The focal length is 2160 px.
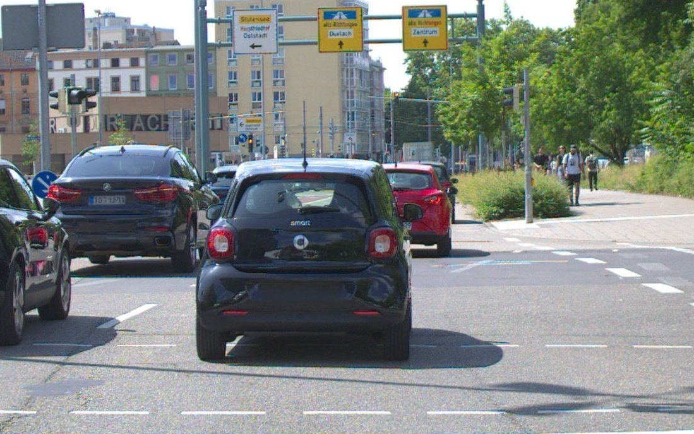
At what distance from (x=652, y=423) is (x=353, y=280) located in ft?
12.1

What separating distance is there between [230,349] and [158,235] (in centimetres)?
1156

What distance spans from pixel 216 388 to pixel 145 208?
1271cm

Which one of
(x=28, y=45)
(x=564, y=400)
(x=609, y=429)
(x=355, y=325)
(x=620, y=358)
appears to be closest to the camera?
(x=609, y=429)

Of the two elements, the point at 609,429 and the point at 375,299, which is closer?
the point at 609,429

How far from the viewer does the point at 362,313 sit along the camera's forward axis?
15.8 meters

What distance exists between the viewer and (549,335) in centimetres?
1900

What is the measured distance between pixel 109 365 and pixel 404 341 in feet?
7.27

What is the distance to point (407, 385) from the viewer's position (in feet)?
48.9

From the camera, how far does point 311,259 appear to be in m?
15.9

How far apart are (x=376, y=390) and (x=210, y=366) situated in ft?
6.27

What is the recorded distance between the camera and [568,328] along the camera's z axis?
64.1 ft

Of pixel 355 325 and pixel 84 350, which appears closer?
pixel 355 325

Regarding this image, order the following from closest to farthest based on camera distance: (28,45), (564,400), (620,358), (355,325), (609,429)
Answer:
1. (609,429)
2. (564,400)
3. (355,325)
4. (620,358)
5. (28,45)

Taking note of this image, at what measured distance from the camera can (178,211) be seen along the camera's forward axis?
27735 mm

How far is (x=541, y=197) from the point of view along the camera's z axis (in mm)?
52639

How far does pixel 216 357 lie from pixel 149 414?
10.2ft

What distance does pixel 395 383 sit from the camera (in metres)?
15.0

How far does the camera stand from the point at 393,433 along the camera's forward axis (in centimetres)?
1226

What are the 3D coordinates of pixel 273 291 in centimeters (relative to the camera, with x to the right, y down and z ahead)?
(-54, 54, 1591)

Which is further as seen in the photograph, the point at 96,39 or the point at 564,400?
the point at 96,39

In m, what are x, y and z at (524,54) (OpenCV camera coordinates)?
(5.10, -4.66, 62.38)

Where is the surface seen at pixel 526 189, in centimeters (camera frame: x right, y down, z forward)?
(437, -65, 5267)
